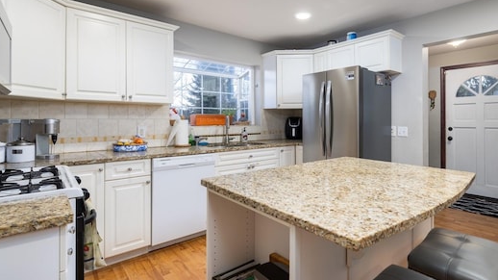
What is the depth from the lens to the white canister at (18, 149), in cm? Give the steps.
Opposite edges: (5, 150), (35, 150)
Real size across the view: about 21.4 cm
Size in pixels = 35 - 5 = 30 px
Focal length: about 270 px
Distance = focal length * real size / size in pixels = 270 * 21.4 / 30 = 192.6 cm
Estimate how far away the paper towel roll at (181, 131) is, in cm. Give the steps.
Opposite edges: (181, 119), (182, 146)
Real size across the view: about 29.2 cm
Size in pixels = sqrt((182 - 181)^2 + (146 - 119)^2) = 27 px
Distance = focal length * real size / size in pixels = 270 * 29.2 / 27 = 292.0 cm
